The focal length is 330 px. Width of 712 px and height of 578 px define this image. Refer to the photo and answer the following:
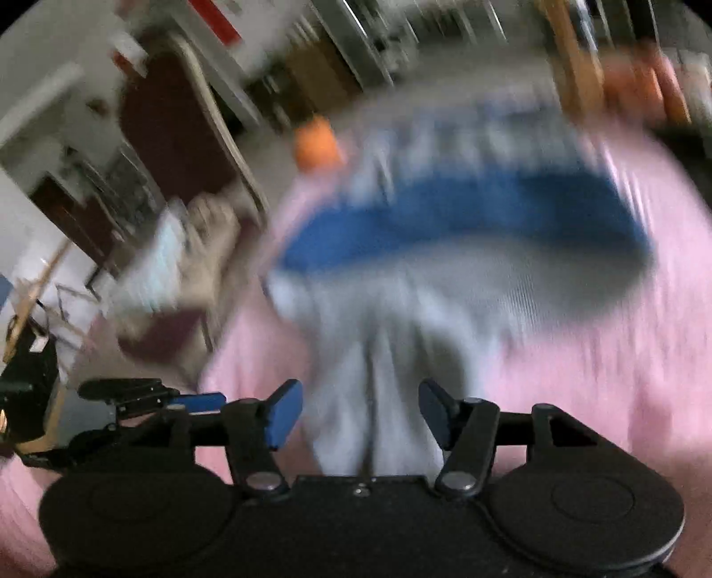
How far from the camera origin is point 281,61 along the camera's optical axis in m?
1.859

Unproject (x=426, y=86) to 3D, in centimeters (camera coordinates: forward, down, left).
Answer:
(174.5, -140.2, -40.0)

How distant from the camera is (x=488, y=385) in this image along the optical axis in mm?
275

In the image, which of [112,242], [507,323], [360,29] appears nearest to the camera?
[507,323]

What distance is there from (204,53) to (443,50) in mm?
2363

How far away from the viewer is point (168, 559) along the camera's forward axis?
0.031 meters

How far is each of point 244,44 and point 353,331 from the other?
300.4 centimetres

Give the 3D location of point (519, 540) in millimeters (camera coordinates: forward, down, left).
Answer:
(38, 36, -24)

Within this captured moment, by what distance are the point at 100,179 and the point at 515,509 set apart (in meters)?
4.886

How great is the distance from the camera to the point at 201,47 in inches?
88.55

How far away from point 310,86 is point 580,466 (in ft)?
8.584

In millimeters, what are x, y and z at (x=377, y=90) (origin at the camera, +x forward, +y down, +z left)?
(2075, -1604, -107)

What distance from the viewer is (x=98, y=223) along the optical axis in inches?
78.31

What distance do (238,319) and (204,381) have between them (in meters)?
0.114

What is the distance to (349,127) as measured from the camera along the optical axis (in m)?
1.866

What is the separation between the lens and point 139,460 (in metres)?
0.053

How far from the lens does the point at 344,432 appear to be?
31.1 centimetres

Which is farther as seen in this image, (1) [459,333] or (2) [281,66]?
(2) [281,66]

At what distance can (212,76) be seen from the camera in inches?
105.74

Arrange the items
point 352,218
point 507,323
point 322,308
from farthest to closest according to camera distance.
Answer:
1. point 352,218
2. point 322,308
3. point 507,323

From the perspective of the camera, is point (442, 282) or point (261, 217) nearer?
point (442, 282)

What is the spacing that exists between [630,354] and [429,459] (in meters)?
0.203
